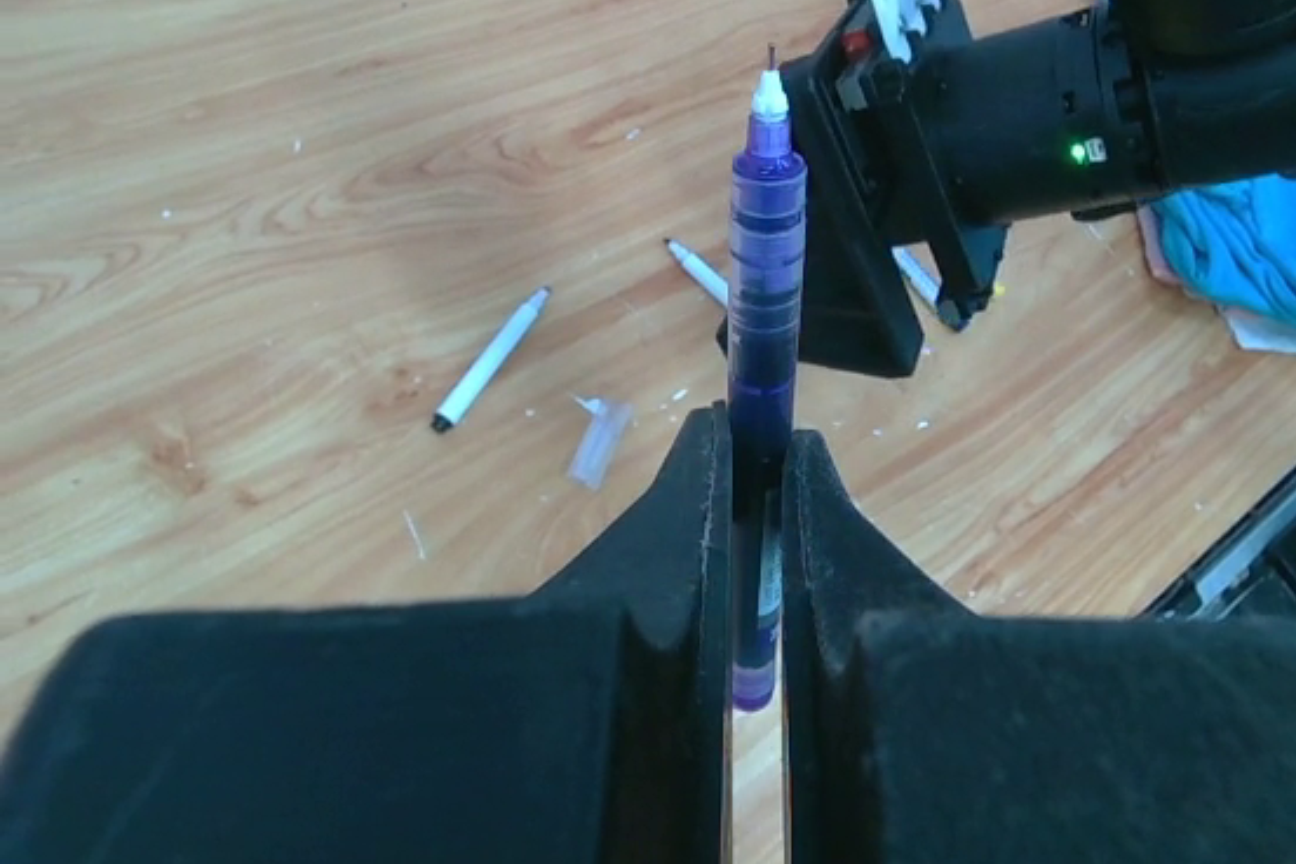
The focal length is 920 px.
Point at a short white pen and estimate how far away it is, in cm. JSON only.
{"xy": [520, 325], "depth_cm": 42.3}
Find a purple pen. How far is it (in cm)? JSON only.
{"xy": [768, 174], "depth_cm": 11.0}
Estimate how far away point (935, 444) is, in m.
0.47
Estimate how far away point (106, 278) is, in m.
0.39
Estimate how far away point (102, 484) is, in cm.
35.0
